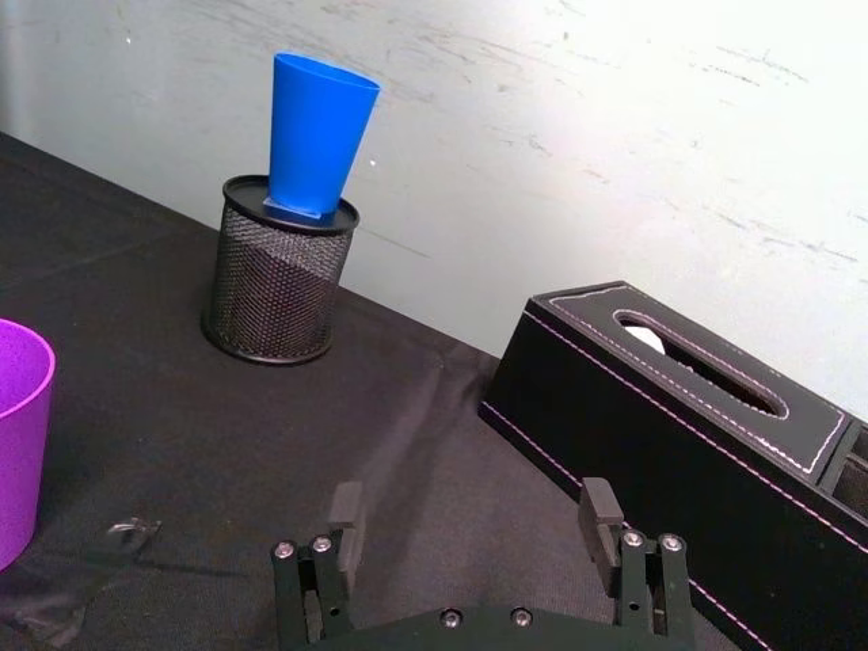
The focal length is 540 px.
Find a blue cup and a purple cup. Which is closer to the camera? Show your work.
Blue cup: at (320, 102), depth ~ 29.3 cm
Purple cup: at (25, 353), depth ~ 18.9 cm
Depths: 18.9 < 29.3
Closer to the camera: purple cup
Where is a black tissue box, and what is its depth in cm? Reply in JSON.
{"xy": [719, 453], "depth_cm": 25.9}
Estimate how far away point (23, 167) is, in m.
0.473
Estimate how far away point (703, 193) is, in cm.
57.3
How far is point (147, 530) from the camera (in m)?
0.224
